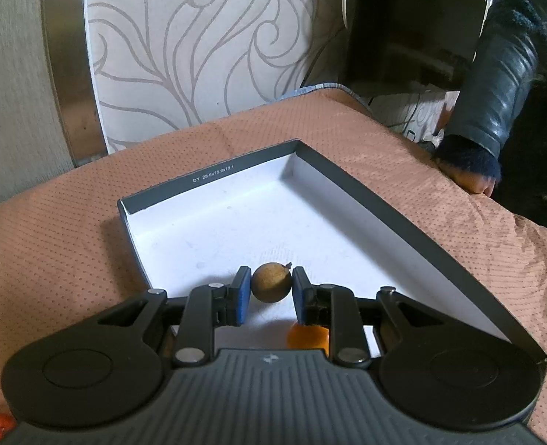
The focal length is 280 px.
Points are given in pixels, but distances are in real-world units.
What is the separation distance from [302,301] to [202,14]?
1.451 ft

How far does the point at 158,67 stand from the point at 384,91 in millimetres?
508

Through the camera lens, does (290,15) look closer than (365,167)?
No

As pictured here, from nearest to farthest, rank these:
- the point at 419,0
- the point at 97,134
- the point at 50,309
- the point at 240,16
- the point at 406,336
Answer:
the point at 406,336 < the point at 50,309 < the point at 97,134 < the point at 240,16 < the point at 419,0

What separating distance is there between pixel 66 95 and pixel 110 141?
0.464 feet

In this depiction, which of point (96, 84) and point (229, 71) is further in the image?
point (229, 71)

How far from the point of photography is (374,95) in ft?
1.857

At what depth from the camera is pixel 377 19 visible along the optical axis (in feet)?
1.336

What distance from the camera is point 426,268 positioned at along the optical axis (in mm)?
185

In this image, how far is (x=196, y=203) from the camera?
221 mm

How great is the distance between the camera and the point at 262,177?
0.256m

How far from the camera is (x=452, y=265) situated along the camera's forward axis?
0.167 metres

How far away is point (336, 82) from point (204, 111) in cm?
28.6

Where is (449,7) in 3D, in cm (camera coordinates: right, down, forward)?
(51.7, -61.5, 48.7)

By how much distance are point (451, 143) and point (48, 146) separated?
56.3 centimetres

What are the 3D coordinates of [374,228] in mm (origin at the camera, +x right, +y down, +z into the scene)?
(83, 5, 216)

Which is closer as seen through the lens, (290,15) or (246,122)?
(246,122)

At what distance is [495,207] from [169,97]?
534mm

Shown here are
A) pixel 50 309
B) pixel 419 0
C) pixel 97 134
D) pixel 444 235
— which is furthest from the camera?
pixel 419 0

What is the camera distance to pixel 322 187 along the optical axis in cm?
24.8

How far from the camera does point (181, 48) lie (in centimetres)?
35.9

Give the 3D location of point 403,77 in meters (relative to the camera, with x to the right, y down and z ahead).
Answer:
(0.339, -0.370, 0.584)

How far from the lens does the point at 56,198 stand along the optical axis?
22.9 cm
